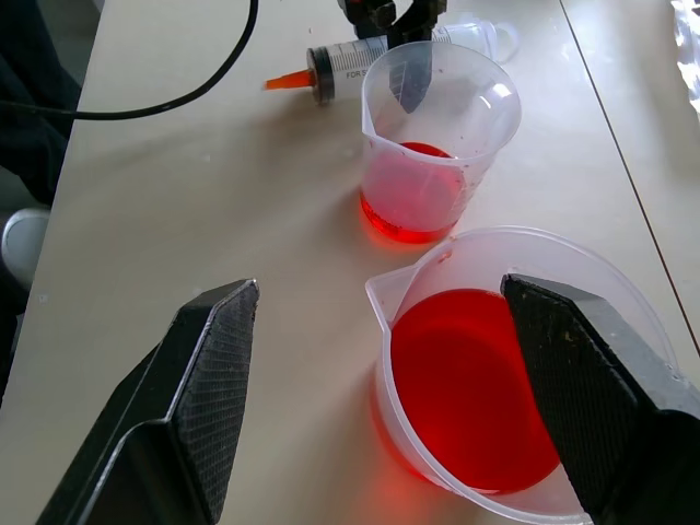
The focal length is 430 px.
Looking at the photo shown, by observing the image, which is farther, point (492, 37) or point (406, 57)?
point (492, 37)

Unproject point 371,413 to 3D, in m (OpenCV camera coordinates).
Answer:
(0.014, 0.082, 0.232)

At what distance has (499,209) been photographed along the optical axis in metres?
0.291

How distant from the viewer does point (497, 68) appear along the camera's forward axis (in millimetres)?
228

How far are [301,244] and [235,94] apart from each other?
5.20 inches

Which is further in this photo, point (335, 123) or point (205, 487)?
point (335, 123)

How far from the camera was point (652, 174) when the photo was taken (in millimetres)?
308

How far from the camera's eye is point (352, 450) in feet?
0.738

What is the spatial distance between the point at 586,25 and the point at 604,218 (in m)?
0.191

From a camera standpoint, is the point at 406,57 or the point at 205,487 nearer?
the point at 205,487

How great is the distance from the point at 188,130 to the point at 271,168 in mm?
68

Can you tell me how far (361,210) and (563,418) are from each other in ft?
0.723

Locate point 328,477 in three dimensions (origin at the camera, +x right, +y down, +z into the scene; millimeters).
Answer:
(-9, 110, 220)

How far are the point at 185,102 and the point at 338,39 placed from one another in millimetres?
130

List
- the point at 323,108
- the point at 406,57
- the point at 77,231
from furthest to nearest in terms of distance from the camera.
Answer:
the point at 323,108
the point at 77,231
the point at 406,57

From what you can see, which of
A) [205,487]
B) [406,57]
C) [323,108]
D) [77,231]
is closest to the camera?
[205,487]

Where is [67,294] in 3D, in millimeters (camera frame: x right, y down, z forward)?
(-167, 20, 257)

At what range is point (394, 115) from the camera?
25.0cm

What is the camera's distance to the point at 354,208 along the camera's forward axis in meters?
0.286

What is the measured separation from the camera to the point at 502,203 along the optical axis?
0.293 meters

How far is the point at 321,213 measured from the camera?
28.4 cm

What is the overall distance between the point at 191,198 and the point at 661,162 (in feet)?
1.095

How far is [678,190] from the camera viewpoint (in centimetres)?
30.3
